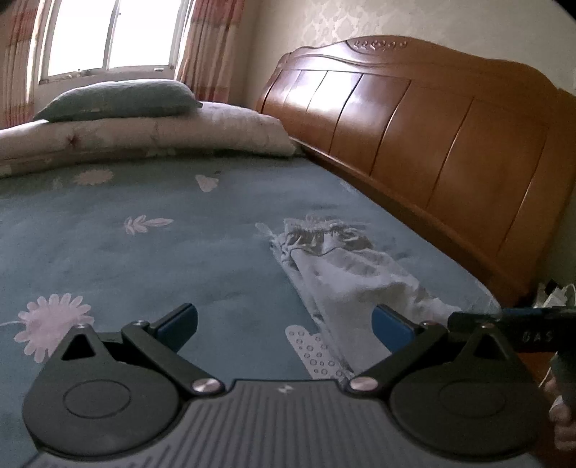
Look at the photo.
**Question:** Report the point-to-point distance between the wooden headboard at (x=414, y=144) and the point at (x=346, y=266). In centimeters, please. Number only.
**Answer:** 49.2

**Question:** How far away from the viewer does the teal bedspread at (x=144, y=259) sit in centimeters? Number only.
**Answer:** 41.5

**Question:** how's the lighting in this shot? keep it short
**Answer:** daylight from a bright window

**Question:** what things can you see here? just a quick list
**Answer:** bed, headboard, pillow, pale cloth, window, curtains, black gripper

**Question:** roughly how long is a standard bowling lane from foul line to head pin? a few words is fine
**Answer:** 60 feet, about 18.3 m

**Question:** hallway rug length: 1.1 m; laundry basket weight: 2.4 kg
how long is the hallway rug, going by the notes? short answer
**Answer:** 1.1 m

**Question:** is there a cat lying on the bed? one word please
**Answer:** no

